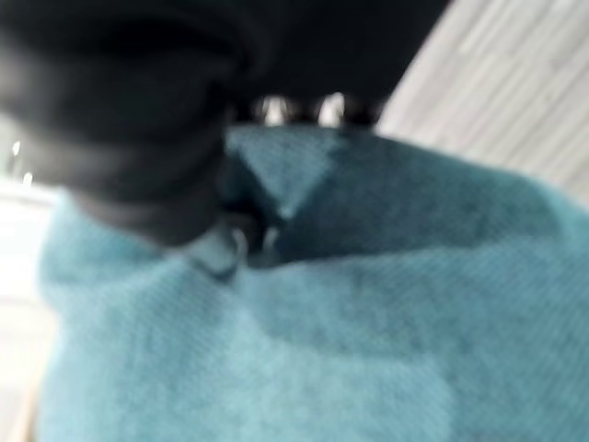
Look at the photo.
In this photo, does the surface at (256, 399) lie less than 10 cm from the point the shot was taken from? yep
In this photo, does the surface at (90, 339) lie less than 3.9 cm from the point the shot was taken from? nope
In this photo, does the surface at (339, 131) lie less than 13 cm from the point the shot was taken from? yep
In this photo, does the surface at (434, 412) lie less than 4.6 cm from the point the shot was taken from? nope
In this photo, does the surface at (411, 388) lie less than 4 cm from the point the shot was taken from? nope
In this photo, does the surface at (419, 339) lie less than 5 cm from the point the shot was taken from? nope
